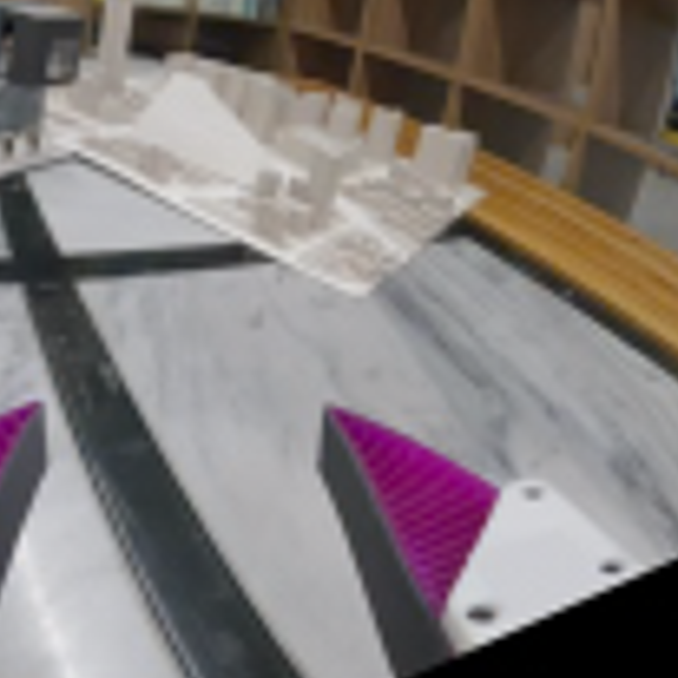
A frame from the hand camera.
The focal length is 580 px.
Need depth of the point at [549, 69] from the camera. No need to be exact.
Answer:
7 feet
How far would I have to move to get from the point at [549, 69] to the point at [220, 332] in a straight line? No need to be exact.
Answer:
7 feet
depth of the point at [437, 82]
No need to be exact.
Answer:
8 feet
What distance separates the point at [628, 240] from the camera? No need to be exact.
Answer:
4 feet
Find the distance between the point at [628, 95] and the camera. No need to be exact.
Answer:
6 feet
Tell me which of the point at [220, 332] and the point at [187, 437] is more distant from the lens.
Answer:
The point at [220, 332]
I want to know how far the point at [437, 82] is from the point at [187, 437]. No need to be exact.
Answer:
8 feet
What depth does the camera see the point at [516, 161] at? No need to be exact.
Answer:
8 feet
